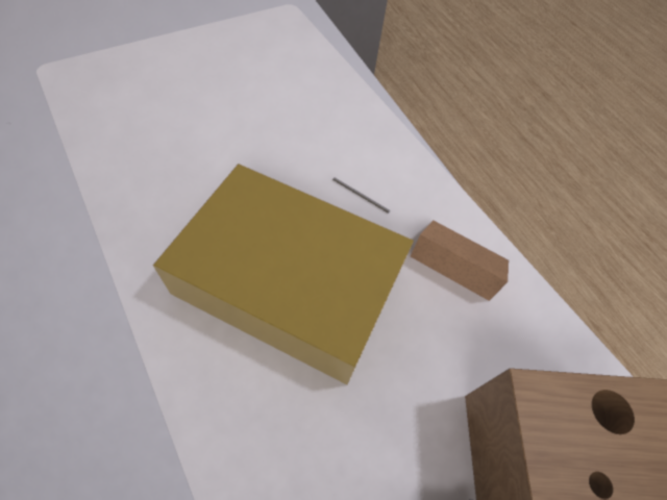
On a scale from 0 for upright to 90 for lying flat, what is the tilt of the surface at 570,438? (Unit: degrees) 90 degrees
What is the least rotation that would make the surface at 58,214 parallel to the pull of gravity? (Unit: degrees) 90 degrees
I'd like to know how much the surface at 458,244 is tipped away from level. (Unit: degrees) 37 degrees
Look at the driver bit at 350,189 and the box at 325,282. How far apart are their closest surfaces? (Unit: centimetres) 5 cm
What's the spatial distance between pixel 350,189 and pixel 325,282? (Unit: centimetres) 13 cm
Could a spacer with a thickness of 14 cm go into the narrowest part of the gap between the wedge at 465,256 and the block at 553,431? no
